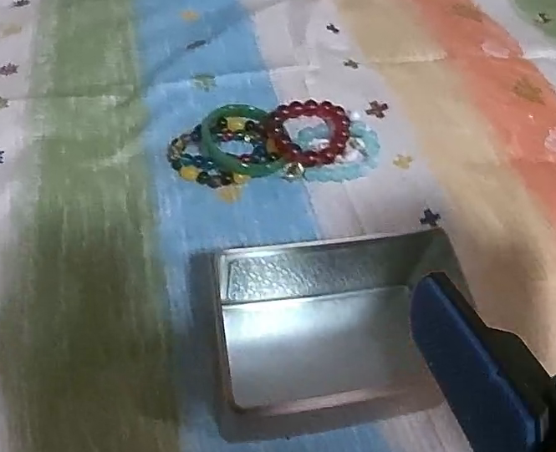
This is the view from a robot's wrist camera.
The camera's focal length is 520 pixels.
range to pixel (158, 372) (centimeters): 29.6
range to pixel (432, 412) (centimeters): 29.9
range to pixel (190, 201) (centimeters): 37.3
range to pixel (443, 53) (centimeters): 49.9
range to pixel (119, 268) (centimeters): 33.2
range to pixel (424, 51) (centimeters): 49.7
